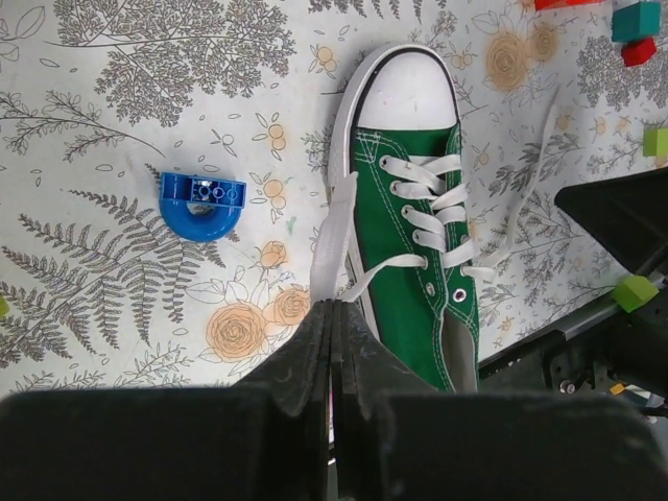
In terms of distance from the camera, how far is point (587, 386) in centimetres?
42.8

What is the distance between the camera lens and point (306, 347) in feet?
0.322

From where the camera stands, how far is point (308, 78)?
296 millimetres

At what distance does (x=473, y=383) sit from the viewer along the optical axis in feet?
0.995

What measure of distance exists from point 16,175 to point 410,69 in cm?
23.3

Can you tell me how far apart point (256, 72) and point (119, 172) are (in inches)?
4.06

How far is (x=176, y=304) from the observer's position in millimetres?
287

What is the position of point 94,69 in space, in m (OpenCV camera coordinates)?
(-0.133, -0.101, 0.252)

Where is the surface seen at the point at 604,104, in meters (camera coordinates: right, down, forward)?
(0.245, -0.132, 0.397)

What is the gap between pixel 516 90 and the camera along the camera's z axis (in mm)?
359

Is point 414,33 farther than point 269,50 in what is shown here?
Yes

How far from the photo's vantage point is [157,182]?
27.2cm

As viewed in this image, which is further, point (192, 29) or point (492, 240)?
point (492, 240)

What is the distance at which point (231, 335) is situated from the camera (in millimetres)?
303

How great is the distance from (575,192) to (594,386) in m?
0.243

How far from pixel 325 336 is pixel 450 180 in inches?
7.91

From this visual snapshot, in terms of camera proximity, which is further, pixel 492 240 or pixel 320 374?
pixel 492 240
